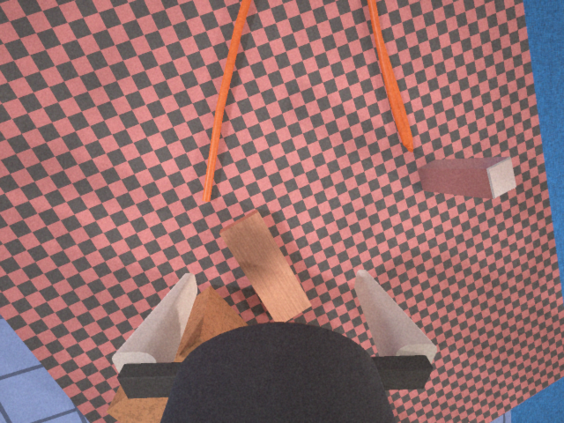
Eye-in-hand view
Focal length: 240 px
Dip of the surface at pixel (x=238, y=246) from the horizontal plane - 0 degrees
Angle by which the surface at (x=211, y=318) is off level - 90 degrees
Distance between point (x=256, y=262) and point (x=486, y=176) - 6.2 inches
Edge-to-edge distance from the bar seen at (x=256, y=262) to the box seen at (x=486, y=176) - 5.1 inches
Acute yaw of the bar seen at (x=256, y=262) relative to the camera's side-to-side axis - 62 degrees
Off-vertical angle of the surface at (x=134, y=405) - 90 degrees
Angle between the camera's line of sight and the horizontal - 75 degrees
